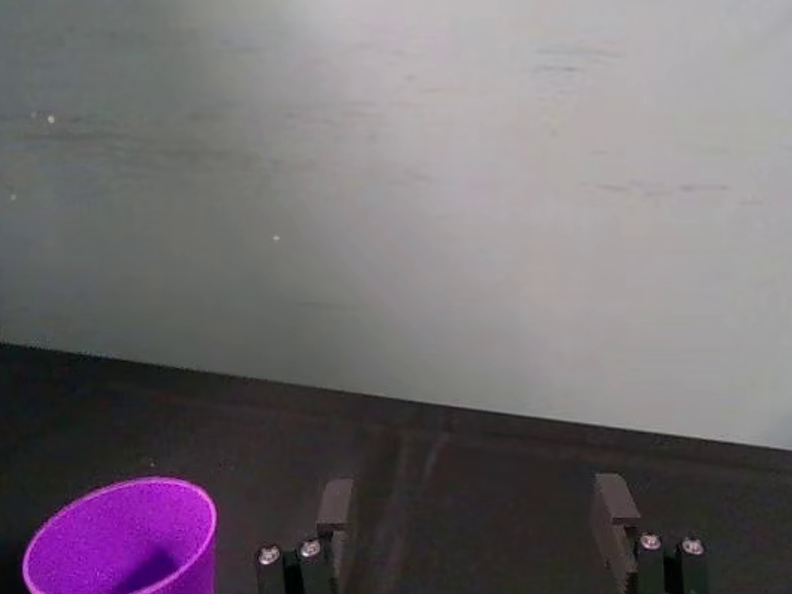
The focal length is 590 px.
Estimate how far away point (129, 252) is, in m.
0.81
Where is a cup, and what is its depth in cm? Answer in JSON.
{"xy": [121, 555], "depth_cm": 23.8}
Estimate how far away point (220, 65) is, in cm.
71.0
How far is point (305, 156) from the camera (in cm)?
72.6
